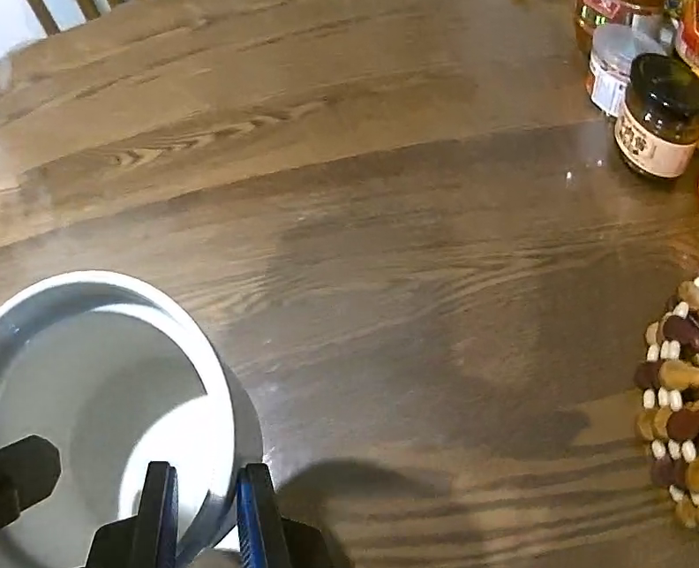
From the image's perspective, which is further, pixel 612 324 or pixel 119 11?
pixel 119 11

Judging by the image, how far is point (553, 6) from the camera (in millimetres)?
441

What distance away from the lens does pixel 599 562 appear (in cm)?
21.7

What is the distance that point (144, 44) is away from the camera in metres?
0.467

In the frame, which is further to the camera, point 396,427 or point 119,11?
point 119,11

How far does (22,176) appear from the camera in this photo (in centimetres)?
38.9

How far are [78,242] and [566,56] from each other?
0.408 meters

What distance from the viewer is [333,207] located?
33.5 cm

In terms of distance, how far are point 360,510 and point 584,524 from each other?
112 millimetres

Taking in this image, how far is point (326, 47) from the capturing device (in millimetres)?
427

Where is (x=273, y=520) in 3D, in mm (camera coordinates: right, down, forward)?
(-13, 43, 93)

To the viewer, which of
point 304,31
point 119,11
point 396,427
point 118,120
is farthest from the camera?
point 119,11

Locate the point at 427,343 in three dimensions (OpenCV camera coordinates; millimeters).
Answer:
(41, 30, 283)

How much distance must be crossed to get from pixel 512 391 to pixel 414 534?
0.086 meters

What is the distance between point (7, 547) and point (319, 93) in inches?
14.27

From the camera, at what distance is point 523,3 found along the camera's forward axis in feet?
1.460

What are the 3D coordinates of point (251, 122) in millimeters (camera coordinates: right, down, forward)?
(-67, -120, 385)

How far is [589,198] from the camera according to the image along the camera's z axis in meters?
0.325

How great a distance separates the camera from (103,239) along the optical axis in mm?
340

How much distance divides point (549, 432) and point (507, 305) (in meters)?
0.072

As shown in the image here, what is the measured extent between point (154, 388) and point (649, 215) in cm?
31.3

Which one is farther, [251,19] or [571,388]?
[251,19]

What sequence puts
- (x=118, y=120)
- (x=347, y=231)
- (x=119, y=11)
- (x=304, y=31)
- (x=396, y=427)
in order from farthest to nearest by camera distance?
1. (x=119, y=11)
2. (x=304, y=31)
3. (x=118, y=120)
4. (x=347, y=231)
5. (x=396, y=427)
